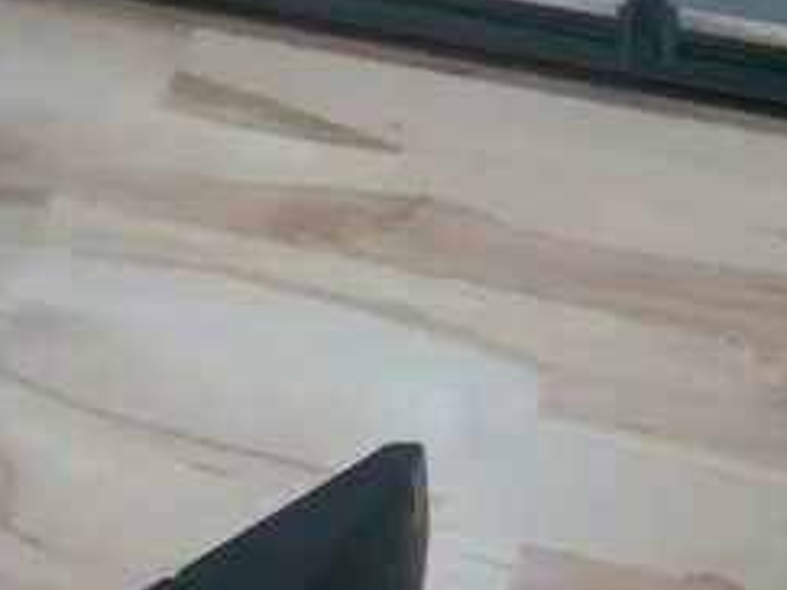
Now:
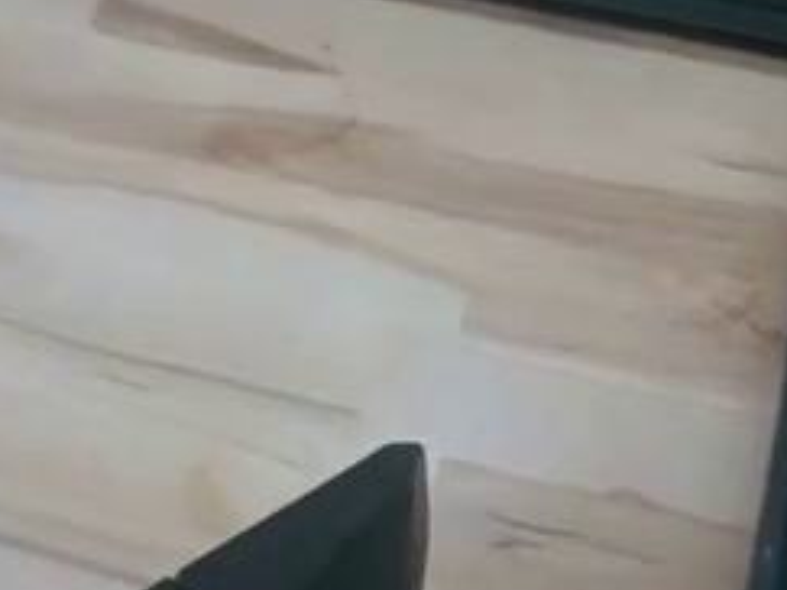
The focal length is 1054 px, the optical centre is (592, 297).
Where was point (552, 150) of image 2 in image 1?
[625, 227]
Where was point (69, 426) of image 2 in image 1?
[149, 512]
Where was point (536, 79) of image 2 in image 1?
[606, 155]
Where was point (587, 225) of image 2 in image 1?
[663, 303]
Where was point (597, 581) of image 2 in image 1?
out of view
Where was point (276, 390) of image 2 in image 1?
hidden
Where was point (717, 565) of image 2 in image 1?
out of view
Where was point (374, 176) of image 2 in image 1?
[447, 255]
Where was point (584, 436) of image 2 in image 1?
[667, 518]
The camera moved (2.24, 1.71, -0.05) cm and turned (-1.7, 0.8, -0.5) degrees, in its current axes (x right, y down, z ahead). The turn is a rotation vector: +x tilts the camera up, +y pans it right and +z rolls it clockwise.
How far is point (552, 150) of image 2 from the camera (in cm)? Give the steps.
Same point in image 1: (625, 227)
Lens distortion: small
With the camera's turn undone = (625, 227) rotated by (1.7, -0.8, 0.5) degrees = (611, 196)
Shift in x = 611 − 552 = 59 px
Pixels from centre = 611 − 592 = 19 px
Depth = (focal length × move right − pixels from centre × move ahead) ÷ shift = (1054 × 2.24 − 19 × (-0.05)) ÷ 59 = (2360.96 − (-0.95)) ÷ 59 = 2361.91 ÷ 59 = 40.0 cm
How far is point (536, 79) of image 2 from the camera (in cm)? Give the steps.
Same point in image 1: (606, 155)
Lens distortion: small
With the camera's turn undone = (606, 155) rotated by (1.7, -0.8, 0.5) degrees = (593, 123)
Shift in x = 593 − 536 = 57 px
Pixels from centre = 593 − 592 = 1 px
Depth = (focal length × move right − pixels from centre × move ahead) ÷ shift = (1054 × 2.24 − 1 × (-0.05)) ÷ 57 = (2360.96 − (-0.05)) ÷ 57 = 2361.01 ÷ 57 = 41.4 cm
